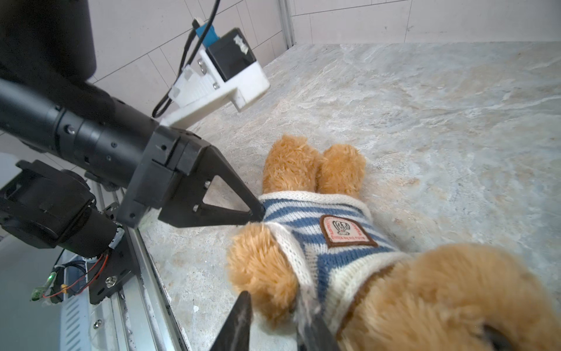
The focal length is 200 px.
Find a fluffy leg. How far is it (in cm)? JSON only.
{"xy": [343, 162], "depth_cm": 22.2}
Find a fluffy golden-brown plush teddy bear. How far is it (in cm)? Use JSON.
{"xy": [458, 296], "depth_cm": 7.5}
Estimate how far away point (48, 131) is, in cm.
13.1
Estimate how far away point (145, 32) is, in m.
0.504
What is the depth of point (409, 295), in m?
0.082
